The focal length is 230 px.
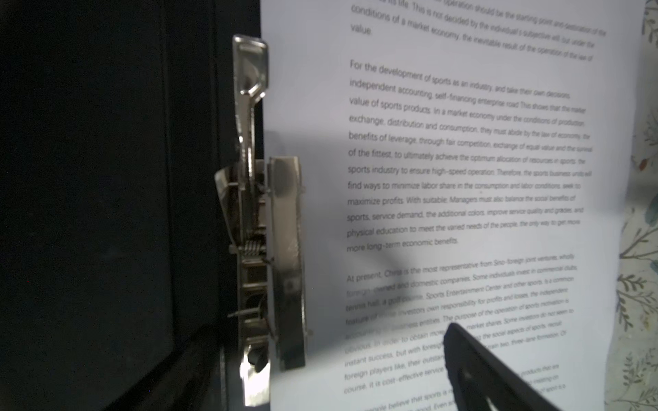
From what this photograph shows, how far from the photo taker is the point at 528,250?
125 mm

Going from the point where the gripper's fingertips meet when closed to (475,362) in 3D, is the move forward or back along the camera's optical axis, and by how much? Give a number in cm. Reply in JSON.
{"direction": "back", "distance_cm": 1.9}

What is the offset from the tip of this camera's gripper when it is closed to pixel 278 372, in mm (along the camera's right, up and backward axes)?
(-21, -18, -7)

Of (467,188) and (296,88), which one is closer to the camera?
(296,88)

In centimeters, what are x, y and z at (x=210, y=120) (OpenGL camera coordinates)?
(-4.8, 3.2, -9.3)

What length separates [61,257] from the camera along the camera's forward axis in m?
0.086

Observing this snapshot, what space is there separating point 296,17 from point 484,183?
11.0cm

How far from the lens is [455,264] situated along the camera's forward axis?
11.6 cm

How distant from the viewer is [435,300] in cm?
11.6

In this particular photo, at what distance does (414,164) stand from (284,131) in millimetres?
59

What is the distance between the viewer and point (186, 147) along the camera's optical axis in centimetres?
9.2

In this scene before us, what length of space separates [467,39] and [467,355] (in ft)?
0.404

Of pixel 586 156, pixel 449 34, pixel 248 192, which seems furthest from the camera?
pixel 586 156

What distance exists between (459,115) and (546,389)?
163mm

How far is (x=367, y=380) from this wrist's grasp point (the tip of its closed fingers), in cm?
3.9

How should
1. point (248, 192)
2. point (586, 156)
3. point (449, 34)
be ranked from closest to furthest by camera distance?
point (248, 192), point (449, 34), point (586, 156)

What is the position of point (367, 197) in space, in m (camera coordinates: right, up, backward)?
(0.017, 0.003, -0.102)

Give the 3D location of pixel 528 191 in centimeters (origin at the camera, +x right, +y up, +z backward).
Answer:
(10.5, 0.7, -12.2)

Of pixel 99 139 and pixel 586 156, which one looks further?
pixel 586 156

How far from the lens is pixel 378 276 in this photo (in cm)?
10.8

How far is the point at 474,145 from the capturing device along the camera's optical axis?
11.2 centimetres

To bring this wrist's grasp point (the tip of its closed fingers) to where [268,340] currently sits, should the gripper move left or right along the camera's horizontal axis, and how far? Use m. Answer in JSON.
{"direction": "left", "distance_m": 0.023}

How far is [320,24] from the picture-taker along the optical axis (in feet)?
0.297

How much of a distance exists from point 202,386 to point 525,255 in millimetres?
163

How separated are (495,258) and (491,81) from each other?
0.272 ft

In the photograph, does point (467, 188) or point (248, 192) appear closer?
point (248, 192)

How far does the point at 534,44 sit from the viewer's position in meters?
0.114
